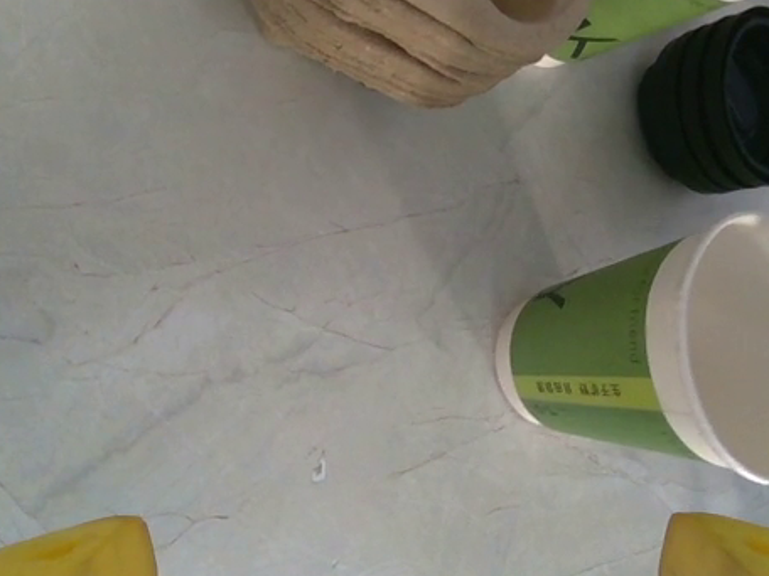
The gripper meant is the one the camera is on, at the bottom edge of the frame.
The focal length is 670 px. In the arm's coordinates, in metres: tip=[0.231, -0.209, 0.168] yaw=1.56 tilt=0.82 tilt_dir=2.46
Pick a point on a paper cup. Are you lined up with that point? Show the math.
Paper cup: at (670, 349)
Spot straight below the gripper: (148, 466)
Gap right in the picture ≈ 0.124 m
Gap up in the picture ≈ 0.035 m
Picture right, in the arm's axes = (cos(yaw), sin(yaw)) = (cos(1.56), sin(1.56)) = (0.011, 1.000)
Picture up, in the arm's axes = (-sin(yaw), cos(yaw)) = (-1.000, 0.011)
Move = gap right · picture right + gap up · picture up = 0.124 · (0.011, 1.000) + 0.035 · (-1.000, 0.011) = (-0.034, 0.124) m
Goal = tip + move = (0.231, -0.209) + (-0.034, 0.124) = (0.197, -0.085) m
Length of the move = √((-0.034)² + 0.124²) = 0.129 m
Lined up (within 0.02 m)? 0.129 ≥ 0.02, so no
